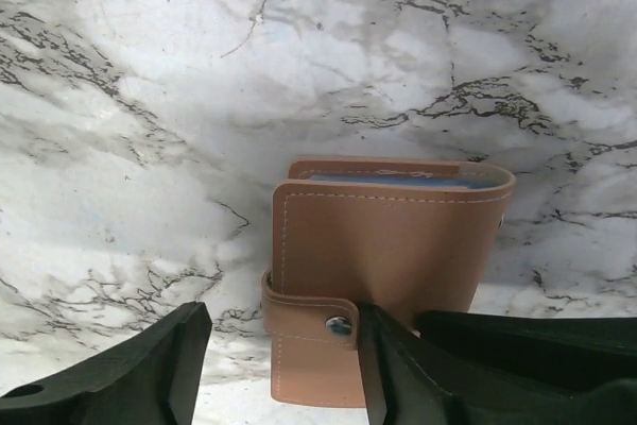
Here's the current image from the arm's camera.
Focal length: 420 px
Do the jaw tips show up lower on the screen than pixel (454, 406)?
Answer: No.
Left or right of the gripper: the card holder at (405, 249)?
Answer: Right.
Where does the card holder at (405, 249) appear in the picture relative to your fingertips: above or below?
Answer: Above.
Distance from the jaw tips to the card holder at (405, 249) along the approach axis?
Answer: 0.6 cm.
